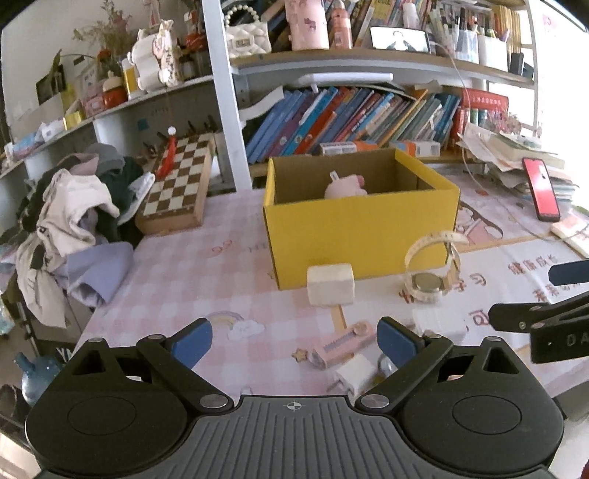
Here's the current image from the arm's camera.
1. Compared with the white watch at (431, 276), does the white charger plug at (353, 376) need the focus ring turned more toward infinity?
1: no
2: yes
1
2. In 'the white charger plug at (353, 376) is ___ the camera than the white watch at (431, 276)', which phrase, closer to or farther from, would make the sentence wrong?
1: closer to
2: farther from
2
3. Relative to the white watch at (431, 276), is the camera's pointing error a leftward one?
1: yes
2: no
1
